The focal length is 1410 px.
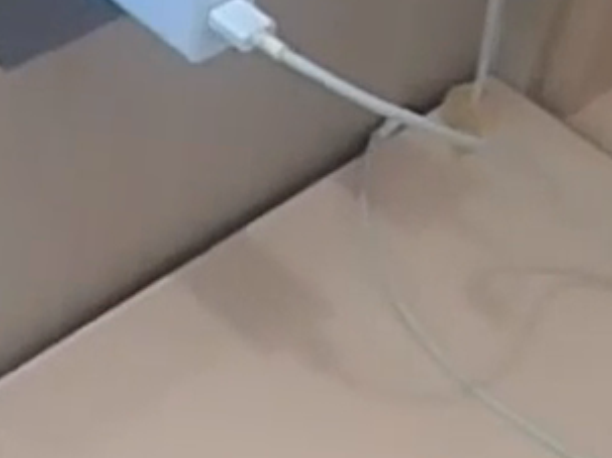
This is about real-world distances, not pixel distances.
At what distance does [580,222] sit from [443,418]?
0.432ft

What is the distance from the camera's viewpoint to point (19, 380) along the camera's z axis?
590 millimetres

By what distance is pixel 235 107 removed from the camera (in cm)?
61.1

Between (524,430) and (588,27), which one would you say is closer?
(524,430)

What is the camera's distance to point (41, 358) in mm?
599

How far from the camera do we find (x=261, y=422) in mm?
598

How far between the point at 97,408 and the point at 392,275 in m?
0.15

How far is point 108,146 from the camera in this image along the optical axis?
569mm

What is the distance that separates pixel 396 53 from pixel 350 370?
16.2 cm

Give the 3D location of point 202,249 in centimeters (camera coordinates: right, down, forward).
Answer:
(-4.7, 0.9, 64.2)

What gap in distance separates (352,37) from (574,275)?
0.15 meters

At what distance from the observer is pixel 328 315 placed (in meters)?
0.63

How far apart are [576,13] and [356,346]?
0.22 m

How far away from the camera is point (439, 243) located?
663 mm

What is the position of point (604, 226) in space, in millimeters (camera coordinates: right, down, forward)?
(143, -1, 675)

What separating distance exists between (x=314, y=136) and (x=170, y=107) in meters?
0.10

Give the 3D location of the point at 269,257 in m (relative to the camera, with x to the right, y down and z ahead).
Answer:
(-0.017, 0.013, 0.650)

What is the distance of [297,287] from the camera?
64.2 cm

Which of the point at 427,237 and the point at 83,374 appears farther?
the point at 427,237

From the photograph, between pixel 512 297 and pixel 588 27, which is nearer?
pixel 512 297

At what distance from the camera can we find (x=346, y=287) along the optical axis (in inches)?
25.30
